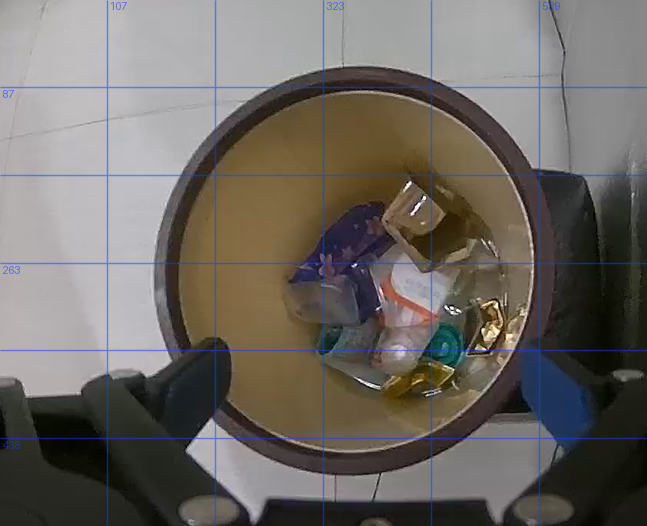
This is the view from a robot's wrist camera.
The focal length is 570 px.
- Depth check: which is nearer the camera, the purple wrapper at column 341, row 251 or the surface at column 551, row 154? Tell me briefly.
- That's the purple wrapper at column 341, row 251.
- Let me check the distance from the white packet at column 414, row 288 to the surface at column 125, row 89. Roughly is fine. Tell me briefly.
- I'd say 83 centimeters.
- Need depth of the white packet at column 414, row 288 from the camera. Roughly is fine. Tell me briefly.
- 48 centimeters or so.
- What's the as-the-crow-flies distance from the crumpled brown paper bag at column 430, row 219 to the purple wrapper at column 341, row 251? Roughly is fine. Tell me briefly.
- Best guess: 10 centimeters.
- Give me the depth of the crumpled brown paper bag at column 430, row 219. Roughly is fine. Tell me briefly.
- Estimated at 46 centimeters.
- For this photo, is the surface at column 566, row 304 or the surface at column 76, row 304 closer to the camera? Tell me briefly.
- The surface at column 566, row 304.
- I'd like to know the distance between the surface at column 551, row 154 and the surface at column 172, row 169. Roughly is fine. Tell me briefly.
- roughly 64 centimeters
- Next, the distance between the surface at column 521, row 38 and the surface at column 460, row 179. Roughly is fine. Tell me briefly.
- Straight line: 53 centimeters.
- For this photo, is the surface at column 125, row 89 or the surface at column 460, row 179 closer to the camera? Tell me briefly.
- Closer: the surface at column 460, row 179
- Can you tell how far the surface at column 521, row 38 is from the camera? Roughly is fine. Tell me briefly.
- It's 81 centimeters away.
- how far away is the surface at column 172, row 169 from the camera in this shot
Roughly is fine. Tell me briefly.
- I'd say 98 centimeters.
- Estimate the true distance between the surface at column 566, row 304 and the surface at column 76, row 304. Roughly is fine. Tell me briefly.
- About 86 centimeters.
